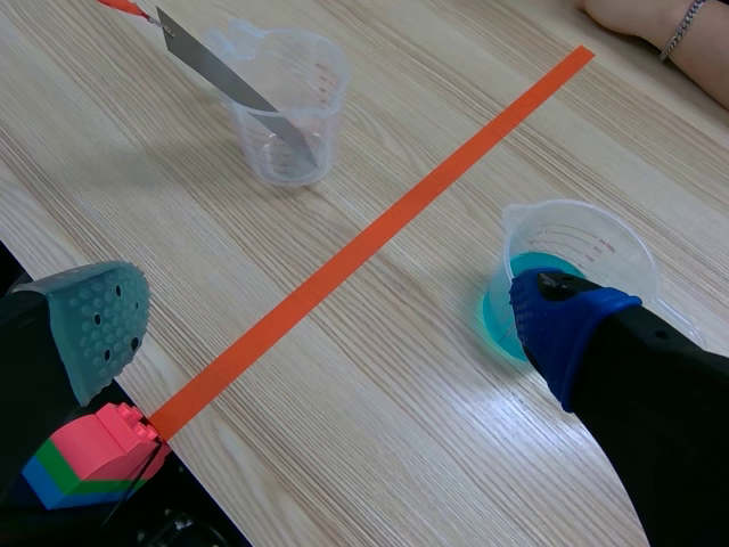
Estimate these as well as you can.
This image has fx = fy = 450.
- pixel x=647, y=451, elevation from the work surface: 24.0 cm
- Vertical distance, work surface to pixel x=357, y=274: 0.0 cm
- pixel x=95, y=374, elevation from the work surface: 21.7 cm
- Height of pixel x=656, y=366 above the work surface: 24.8 cm
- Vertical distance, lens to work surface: 31.5 cm
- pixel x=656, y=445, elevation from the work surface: 24.3 cm
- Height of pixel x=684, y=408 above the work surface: 25.1 cm
